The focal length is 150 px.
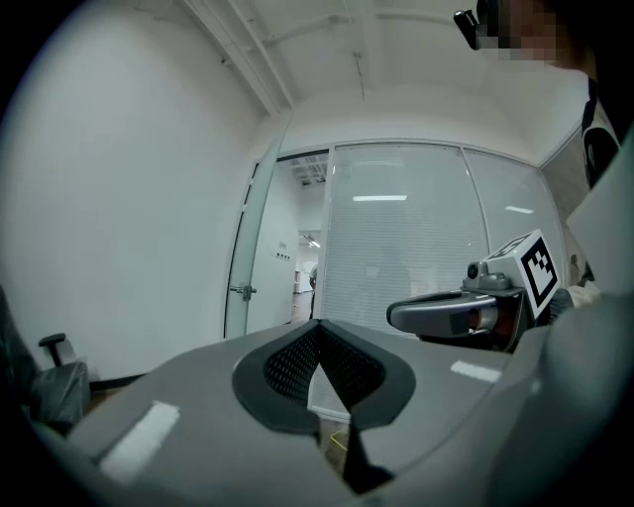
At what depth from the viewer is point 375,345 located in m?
0.068

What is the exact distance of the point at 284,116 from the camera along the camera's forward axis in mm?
1525

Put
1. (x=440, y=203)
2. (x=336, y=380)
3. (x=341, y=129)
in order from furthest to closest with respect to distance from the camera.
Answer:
(x=341, y=129) > (x=440, y=203) > (x=336, y=380)

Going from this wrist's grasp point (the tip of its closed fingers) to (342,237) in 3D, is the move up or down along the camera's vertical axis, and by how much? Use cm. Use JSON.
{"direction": "up", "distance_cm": 14.5}

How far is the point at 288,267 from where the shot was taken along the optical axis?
1122 mm

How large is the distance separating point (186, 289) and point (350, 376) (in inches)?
58.35

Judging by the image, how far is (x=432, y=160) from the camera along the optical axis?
895 mm

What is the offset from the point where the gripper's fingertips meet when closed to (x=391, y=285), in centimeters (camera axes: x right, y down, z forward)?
(44.4, 16.2, 73.9)

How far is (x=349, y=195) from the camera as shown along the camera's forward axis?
41.26 inches

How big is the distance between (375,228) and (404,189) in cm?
36.6

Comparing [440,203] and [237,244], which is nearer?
[440,203]

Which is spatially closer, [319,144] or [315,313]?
[315,313]

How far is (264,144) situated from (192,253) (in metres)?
1.407

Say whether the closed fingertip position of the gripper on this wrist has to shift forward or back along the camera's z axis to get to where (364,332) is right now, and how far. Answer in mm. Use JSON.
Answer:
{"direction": "back", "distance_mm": 22}

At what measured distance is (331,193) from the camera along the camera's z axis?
109.2 cm

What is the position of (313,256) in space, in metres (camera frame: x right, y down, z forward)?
(-0.031, 0.047, 1.093)

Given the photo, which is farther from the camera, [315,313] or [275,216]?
[275,216]

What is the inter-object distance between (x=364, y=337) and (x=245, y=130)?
2.240 metres

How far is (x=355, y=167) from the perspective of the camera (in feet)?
3.536

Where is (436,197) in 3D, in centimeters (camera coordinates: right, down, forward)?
(82.3, -37.0, 84.9)

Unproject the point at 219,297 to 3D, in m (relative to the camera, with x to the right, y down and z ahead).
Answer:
(-0.949, 0.455, 1.261)

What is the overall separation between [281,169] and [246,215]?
1.863 feet

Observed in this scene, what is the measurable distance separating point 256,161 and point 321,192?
925 millimetres

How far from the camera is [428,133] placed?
0.924 m

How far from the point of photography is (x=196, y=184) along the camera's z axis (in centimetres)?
104.0

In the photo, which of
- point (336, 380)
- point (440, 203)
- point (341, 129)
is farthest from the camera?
point (341, 129)

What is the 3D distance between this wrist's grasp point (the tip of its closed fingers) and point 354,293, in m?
0.858
